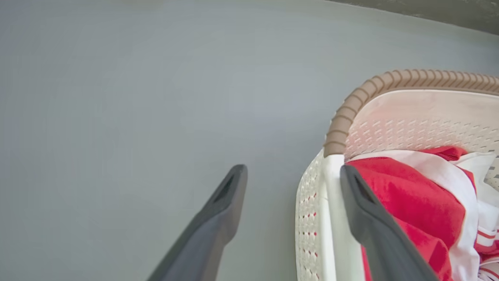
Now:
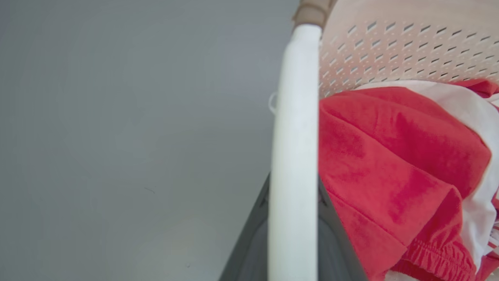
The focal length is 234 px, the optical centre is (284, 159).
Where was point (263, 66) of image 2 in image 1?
[271, 139]
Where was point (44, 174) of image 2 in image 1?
[81, 244]
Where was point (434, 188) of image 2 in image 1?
[425, 241]
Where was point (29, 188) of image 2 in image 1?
[66, 258]
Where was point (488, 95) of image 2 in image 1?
[456, 158]
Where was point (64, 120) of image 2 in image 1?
[102, 194]
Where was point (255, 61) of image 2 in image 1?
[265, 135]
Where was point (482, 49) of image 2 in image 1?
[446, 128]
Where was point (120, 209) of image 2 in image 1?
[149, 274]
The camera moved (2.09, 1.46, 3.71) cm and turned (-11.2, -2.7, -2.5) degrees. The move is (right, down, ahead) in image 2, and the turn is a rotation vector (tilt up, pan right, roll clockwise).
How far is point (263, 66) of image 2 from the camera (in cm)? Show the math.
Same point in image 1: (271, 139)
Lens distortion: small
With the camera's turn undone = (271, 139) rotated by (11.2, 2.7, 2.5) degrees = (284, 91)
Disparity in y = 91 − 66 = 25 px
Pixels from centre = 91 − 159 = -68 px
Depth = (focal length × move down − pixels from centre × move ahead) ÷ disparity = (234 × 1.46 − (-68) × 3.71) ÷ 25 = (341.64 − (-252.28)) ÷ 25 = 593.92 ÷ 25 = 23.8 cm
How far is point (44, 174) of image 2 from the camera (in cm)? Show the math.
Same point in image 1: (81, 244)
Lens distortion: too large to triangulate
Estimated depth ≈ 17.7 cm
